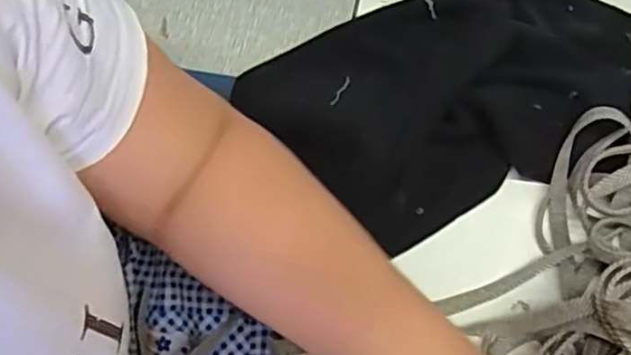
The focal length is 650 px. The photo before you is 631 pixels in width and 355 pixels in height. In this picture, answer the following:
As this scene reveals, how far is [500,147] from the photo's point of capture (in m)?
0.456

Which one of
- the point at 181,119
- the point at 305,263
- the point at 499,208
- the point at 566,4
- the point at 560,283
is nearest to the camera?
the point at 305,263

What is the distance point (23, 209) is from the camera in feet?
0.899

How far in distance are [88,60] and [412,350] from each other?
0.191 meters

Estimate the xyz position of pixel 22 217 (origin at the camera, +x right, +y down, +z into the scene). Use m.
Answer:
(-0.119, 0.016, 0.275)

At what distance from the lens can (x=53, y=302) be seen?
0.967 feet

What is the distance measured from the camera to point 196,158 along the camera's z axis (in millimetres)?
364

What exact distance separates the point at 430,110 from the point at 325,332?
20.5 cm

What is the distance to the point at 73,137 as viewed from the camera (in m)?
0.292

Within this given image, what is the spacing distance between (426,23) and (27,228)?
33.6 centimetres

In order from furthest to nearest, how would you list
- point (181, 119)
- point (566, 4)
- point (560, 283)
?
point (566, 4) → point (560, 283) → point (181, 119)

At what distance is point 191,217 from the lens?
0.353m

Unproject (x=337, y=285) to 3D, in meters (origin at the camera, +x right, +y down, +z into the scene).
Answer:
(0.012, 0.053, 0.324)

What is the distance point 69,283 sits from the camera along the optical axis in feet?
0.998

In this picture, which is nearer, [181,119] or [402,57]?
[181,119]

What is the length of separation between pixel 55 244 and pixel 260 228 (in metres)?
0.099

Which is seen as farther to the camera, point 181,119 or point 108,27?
point 181,119

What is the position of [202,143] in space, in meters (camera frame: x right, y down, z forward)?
(-0.063, -0.019, 0.371)

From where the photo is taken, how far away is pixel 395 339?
0.301 m

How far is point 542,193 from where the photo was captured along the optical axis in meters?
0.460

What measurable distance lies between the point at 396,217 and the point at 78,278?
0.208 meters

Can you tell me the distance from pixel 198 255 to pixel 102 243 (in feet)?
0.171

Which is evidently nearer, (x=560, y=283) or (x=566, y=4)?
(x=560, y=283)
